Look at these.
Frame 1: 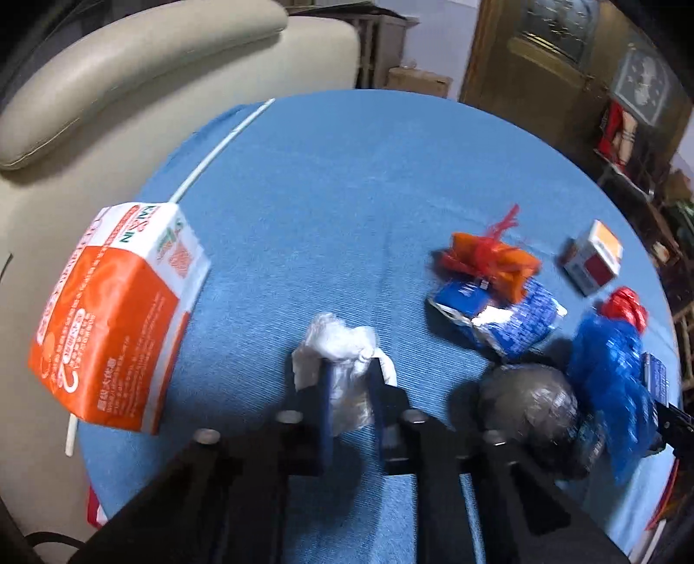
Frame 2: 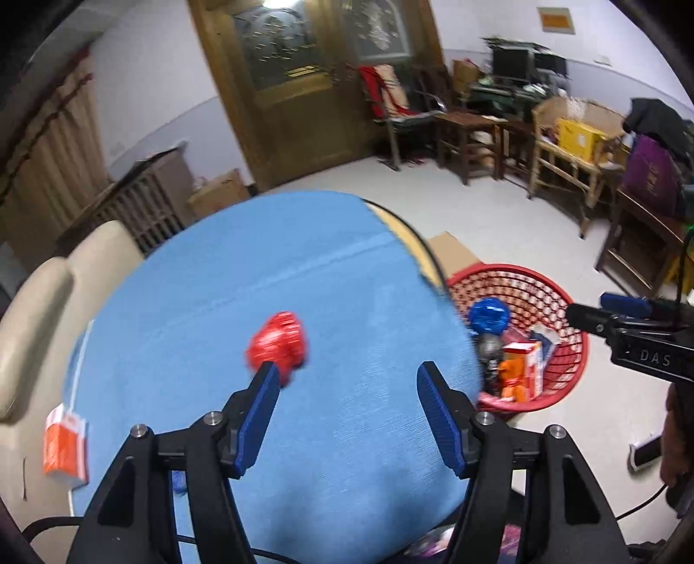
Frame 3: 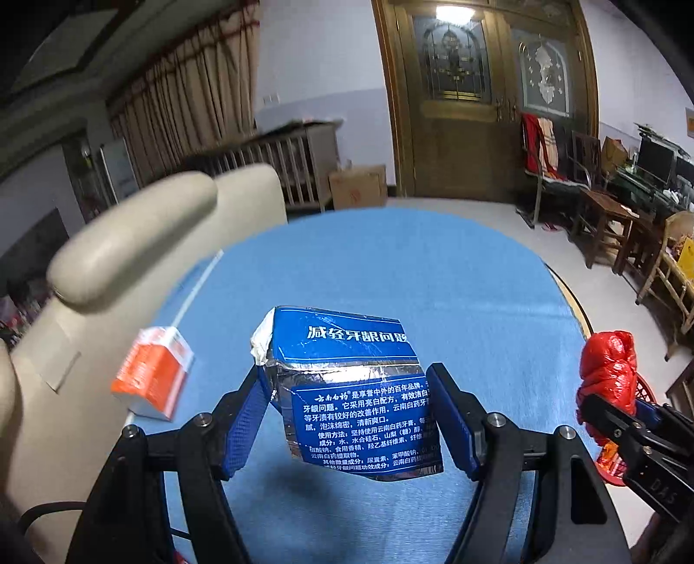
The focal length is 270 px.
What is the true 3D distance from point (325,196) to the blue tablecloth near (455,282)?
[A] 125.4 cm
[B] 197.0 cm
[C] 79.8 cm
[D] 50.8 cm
B
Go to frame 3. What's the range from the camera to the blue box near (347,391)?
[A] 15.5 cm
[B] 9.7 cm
B
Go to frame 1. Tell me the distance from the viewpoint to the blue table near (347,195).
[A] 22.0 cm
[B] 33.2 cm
A
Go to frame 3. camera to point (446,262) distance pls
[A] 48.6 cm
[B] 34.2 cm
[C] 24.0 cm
A
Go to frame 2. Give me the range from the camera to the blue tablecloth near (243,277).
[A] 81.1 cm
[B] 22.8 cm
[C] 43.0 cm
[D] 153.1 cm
C
